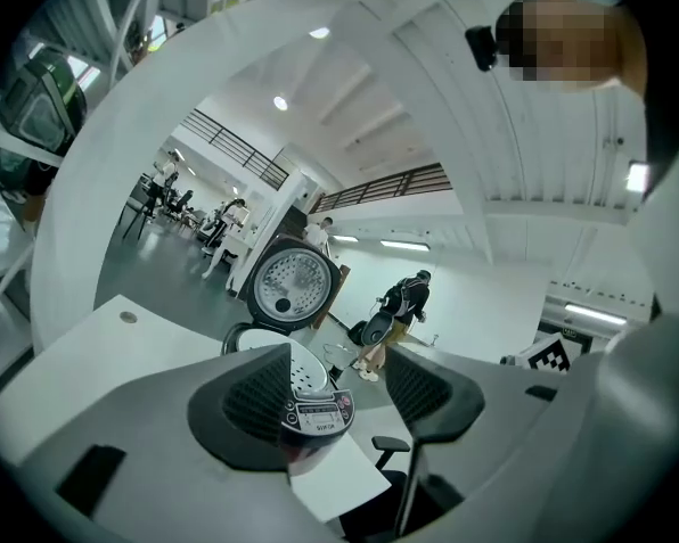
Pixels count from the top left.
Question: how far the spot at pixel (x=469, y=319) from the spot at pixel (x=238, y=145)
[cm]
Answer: 766.4

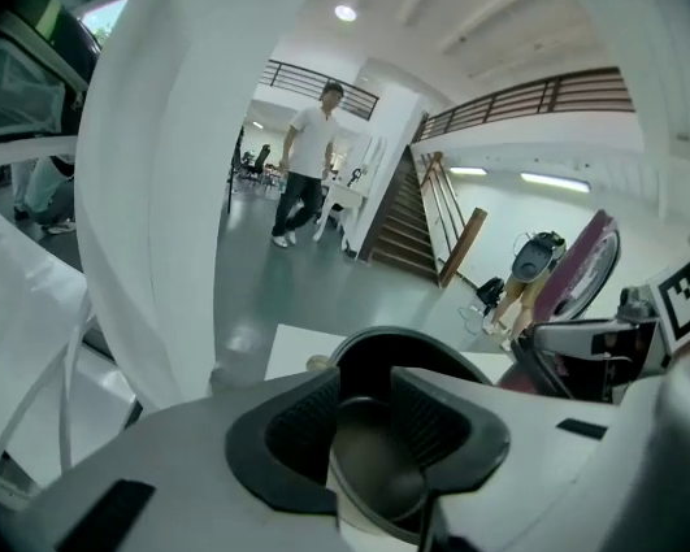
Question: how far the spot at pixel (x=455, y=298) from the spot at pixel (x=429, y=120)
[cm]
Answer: 531.0

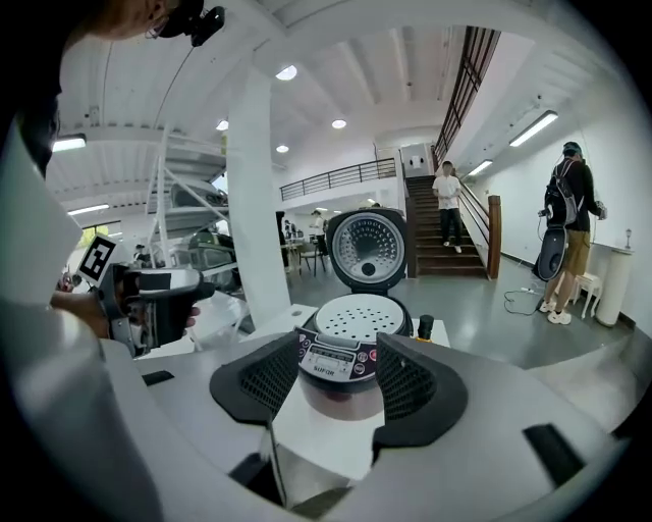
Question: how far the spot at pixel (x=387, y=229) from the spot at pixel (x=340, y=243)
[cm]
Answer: 15.9

